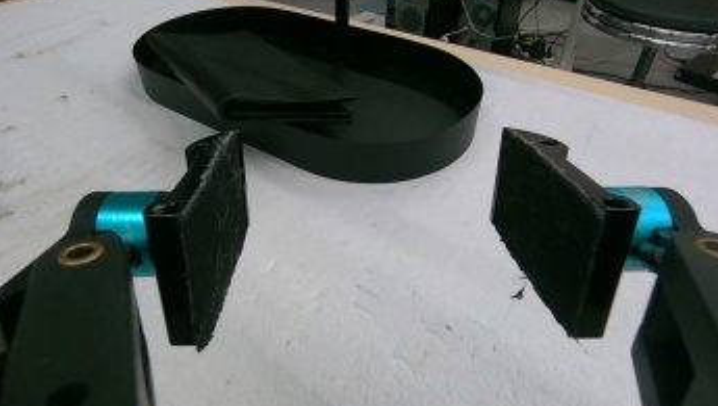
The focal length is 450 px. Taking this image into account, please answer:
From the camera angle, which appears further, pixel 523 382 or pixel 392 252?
pixel 392 252

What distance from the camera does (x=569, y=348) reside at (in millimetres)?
197

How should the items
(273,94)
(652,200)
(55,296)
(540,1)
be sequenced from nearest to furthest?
(55,296) < (652,200) < (273,94) < (540,1)

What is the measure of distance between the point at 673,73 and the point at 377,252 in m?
2.06

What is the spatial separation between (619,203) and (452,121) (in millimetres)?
260

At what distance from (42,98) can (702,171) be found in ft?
1.58

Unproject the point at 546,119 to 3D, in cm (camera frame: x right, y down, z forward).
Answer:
(13.6, -6.1, 33.5)

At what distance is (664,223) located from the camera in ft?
0.27

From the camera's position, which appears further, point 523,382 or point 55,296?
point 523,382

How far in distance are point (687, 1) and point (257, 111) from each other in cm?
101.9

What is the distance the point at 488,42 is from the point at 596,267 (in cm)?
172.2

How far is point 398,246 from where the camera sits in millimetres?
239

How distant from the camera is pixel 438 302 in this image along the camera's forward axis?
213mm

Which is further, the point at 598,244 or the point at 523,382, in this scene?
the point at 523,382

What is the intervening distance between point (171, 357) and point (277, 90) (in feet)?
0.54

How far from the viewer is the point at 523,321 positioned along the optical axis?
0.21 meters

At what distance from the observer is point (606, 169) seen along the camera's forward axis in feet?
0.95

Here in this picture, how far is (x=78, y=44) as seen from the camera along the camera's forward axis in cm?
43.9

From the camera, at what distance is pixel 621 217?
0.252ft

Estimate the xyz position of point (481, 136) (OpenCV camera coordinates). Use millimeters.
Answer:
(85, -46, 317)

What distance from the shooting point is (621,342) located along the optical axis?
19.9 centimetres

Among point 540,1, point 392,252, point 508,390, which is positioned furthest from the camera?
point 540,1

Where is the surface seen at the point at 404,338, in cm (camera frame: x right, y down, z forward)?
(1.9, 5.8, 19.9)
